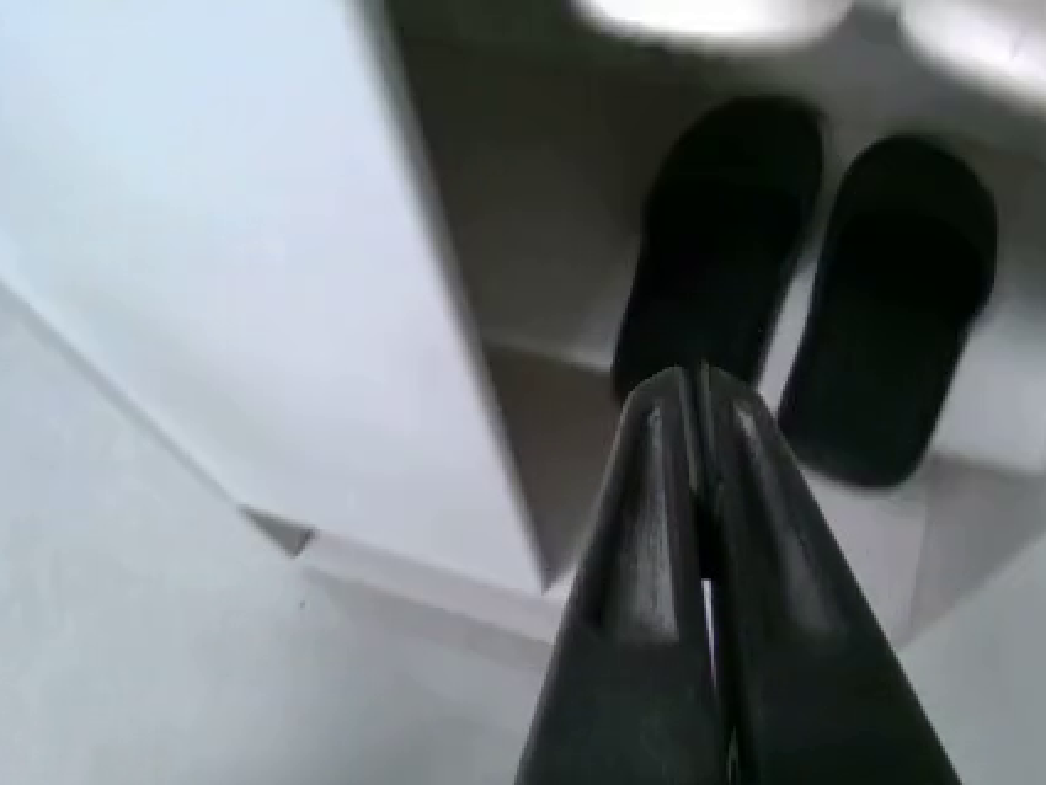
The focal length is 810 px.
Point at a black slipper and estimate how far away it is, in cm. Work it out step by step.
Location: (904, 276)
Edges: (813, 292), (965, 332)
Span in the image = √((965 - 813)² + (332 - 292)²) = 157 px
Physical span ≈ 8.4 cm
Depth = focal length × physical span / span in the image = 810 × 8.4 / 157 = 43.3 cm
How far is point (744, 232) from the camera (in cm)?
45.2
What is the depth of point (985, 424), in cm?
42.9
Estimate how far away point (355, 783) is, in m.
0.717
